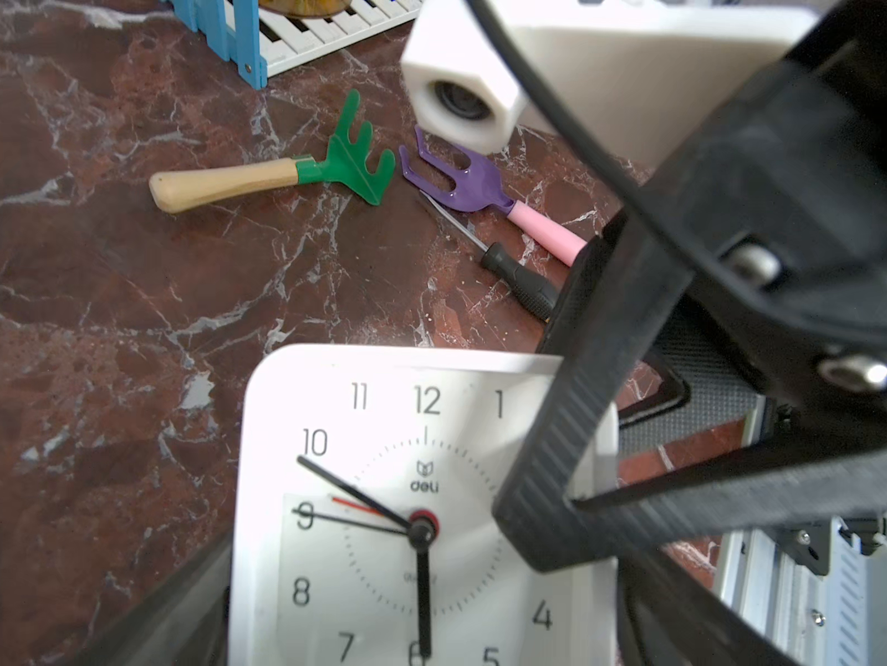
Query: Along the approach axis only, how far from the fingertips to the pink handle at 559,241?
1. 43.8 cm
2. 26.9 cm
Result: 2
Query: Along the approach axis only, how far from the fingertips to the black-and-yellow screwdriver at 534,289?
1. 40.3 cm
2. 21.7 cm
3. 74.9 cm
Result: 2
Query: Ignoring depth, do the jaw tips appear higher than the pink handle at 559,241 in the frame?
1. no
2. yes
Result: 1
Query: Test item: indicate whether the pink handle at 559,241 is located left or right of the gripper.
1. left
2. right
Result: 2
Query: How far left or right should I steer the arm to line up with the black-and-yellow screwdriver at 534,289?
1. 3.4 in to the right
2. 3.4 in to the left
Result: 1
